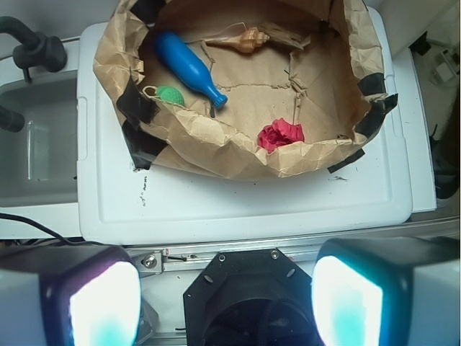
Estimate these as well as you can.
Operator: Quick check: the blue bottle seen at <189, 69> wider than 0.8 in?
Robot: yes
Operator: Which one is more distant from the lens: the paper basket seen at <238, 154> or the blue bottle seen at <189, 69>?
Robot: the blue bottle
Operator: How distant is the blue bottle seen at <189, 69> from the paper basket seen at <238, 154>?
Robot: about 14.9 cm
